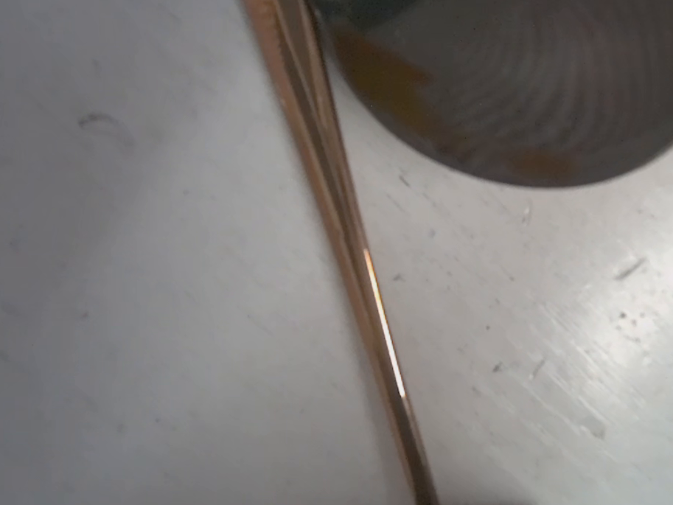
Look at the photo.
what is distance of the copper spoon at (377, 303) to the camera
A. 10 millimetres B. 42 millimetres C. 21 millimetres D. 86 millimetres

D. 86 millimetres

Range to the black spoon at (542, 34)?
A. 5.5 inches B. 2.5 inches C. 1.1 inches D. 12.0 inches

B. 2.5 inches

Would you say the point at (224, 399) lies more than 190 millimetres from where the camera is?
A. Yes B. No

B. No

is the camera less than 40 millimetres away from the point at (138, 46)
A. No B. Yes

A. No

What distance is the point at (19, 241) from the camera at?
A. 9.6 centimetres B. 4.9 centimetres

A. 9.6 centimetres

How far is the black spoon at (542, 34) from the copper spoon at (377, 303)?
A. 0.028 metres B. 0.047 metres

B. 0.047 metres

